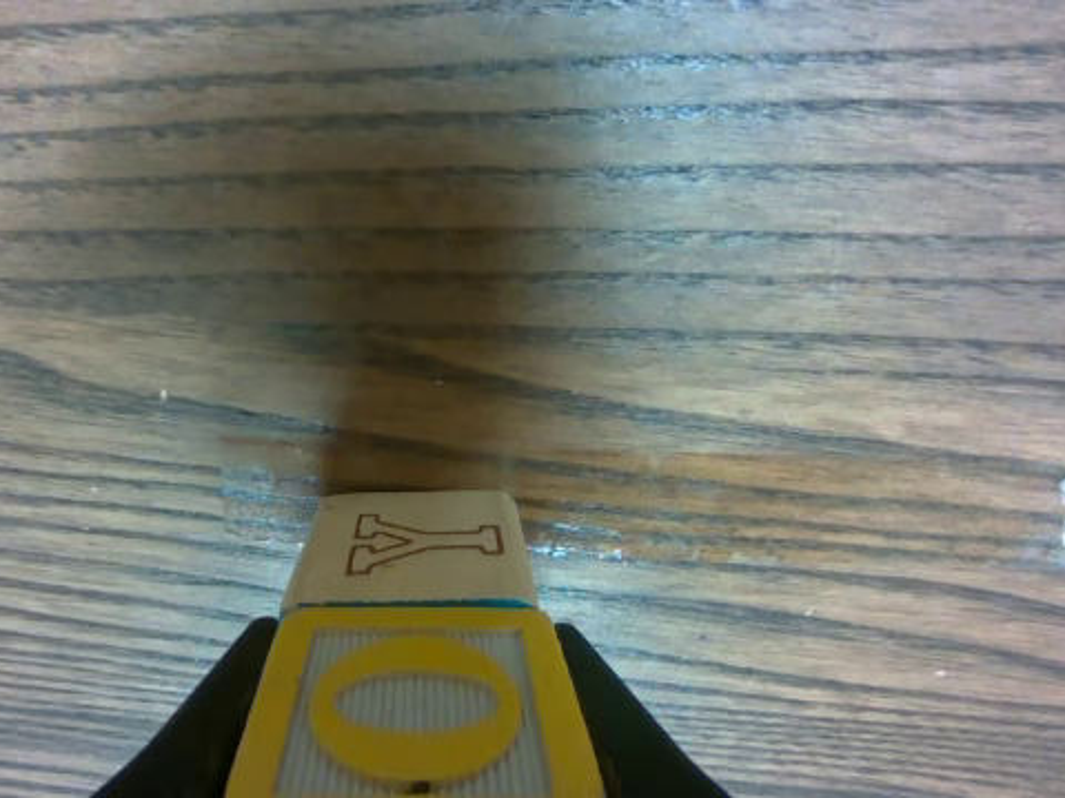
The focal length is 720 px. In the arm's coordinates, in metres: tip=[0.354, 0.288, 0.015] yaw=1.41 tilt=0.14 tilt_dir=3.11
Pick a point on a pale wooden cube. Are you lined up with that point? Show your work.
Pale wooden cube: at (402, 546)
Going straight down, the gripper lands at: (440, 575)
Gap right in the image ≈ -0.005 m
Gap up in the image ≈ 0.015 m
Image right, in the arm's axes = (cos(yaw), sin(yaw)) = (cos(1.41), sin(1.41)) = (0.160, 0.987)
Image up, in the arm's axes = (-sin(yaw), cos(yaw)) = (-0.987, 0.160)
Move = gap right × image right + gap up × image up = -0.005 × (0.160, 0.987) + 0.015 × (-0.987, 0.160) = (-0.016, -0.003) m
Goal = tip + move = (0.354, 0.288) + (-0.016, -0.003) = (0.338, 0.285) m
Length of the move = √((-0.016)² + (-0.003)²) = 0.016 m
Lined up (within 0.02 m)? 0.016 < 0.02, so yes
